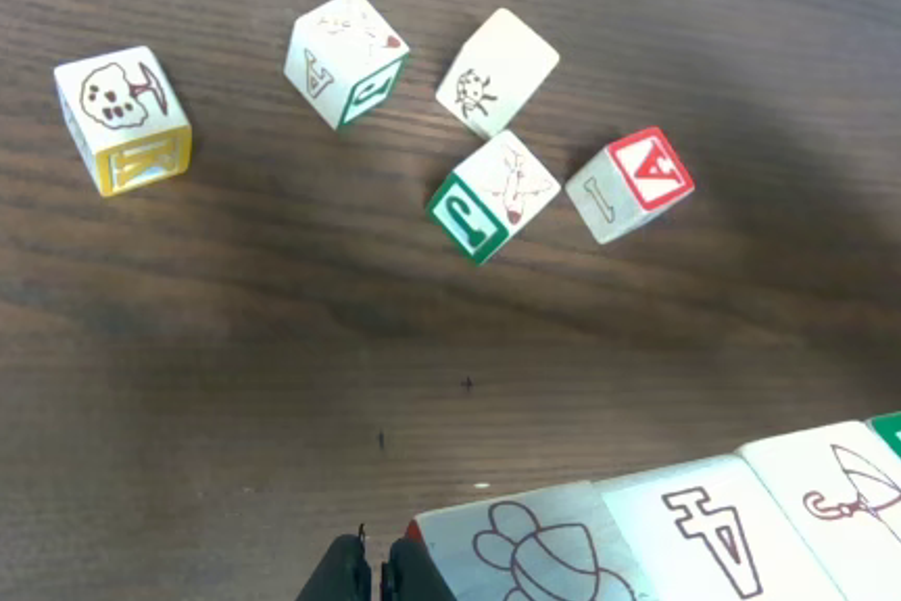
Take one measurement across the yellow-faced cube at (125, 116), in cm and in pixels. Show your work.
True size ≈ 4.0 cm
Edge pixels: (105, 54), (148, 183)
Size in the image = √((148 - 105)² + (183 - 54)²) = 136 px
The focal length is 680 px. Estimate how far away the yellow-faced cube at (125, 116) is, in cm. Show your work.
Distance = focal length · true size / size in the image = 680 · 4.0 / 136 = 20.0 cm
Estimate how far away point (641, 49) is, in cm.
31.6
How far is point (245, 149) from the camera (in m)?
0.241
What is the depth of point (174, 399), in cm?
21.0
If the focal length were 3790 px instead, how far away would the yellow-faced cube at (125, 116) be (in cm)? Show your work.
Distance = focal length · true size / size in the image = 3790 · 4.0 / 136 = 111.5 cm
